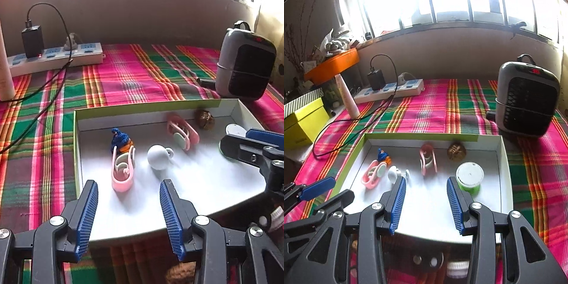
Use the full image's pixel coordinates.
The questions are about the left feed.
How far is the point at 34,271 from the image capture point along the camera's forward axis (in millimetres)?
44

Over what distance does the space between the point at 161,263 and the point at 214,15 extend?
69.5cm

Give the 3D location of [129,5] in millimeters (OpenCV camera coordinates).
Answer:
(-28, -397, 439)

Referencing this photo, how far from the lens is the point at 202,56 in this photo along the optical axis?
18.38 inches

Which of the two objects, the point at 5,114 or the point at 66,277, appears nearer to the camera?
the point at 66,277

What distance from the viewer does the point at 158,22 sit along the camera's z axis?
0.495 meters

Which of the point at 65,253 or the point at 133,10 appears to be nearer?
the point at 65,253

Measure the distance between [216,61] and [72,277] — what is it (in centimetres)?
54.8

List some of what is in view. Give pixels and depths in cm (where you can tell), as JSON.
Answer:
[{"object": "white tray", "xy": [79, 143]}, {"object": "white ball", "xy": [159, 156], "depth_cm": 18.9}, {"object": "blue knitted charm", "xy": [120, 139], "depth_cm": 20.0}, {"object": "pink clip", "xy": [122, 171], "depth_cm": 18.2}]

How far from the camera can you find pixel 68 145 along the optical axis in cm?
21.0

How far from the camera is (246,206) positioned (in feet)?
0.519

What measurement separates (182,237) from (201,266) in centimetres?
2.0

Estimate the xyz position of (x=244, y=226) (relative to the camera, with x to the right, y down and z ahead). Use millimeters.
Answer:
(100, 80, 146)

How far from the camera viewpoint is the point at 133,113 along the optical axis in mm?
228

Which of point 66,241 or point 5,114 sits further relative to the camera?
point 5,114

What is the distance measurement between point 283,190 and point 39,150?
23.4 cm

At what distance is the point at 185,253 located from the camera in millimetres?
66

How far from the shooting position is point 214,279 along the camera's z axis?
0.046m
